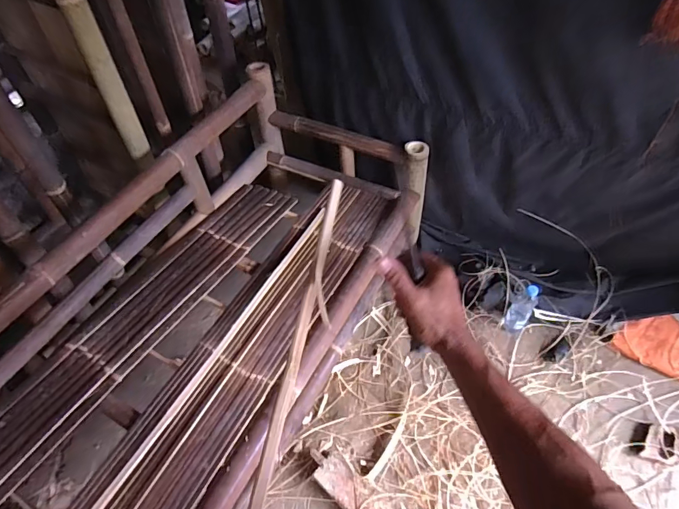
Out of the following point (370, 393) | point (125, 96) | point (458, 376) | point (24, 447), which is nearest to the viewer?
point (458, 376)

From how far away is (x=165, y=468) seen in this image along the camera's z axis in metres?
0.989

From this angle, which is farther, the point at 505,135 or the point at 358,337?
the point at 358,337

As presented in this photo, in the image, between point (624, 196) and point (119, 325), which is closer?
point (119, 325)

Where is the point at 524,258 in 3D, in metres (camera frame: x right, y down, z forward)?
(0.694, 0.015, 1.648)

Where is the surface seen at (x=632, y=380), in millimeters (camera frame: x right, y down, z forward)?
(915, 394, 1380)

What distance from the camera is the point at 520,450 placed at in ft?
1.291

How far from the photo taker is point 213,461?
1.002 metres

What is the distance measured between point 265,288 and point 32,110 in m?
1.268

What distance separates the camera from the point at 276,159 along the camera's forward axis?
172.3cm

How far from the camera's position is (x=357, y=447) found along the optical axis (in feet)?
4.330

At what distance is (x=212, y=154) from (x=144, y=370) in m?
0.821

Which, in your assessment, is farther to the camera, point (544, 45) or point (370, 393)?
point (370, 393)

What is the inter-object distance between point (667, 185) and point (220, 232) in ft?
4.386

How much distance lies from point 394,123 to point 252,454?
1.065 metres

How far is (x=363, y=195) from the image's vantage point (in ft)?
5.066

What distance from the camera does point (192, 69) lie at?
1411 millimetres

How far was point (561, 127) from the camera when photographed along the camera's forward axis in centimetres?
124.0

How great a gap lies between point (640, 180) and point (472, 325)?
26.20 inches

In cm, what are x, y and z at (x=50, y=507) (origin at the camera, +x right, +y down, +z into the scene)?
(-85.6, 74.7, 125.3)

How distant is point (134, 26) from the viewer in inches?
47.14

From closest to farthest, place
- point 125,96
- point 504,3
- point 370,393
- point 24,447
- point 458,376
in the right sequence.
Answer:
point 458,376 → point 24,447 → point 504,3 → point 125,96 → point 370,393

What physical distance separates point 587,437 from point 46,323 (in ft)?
5.118
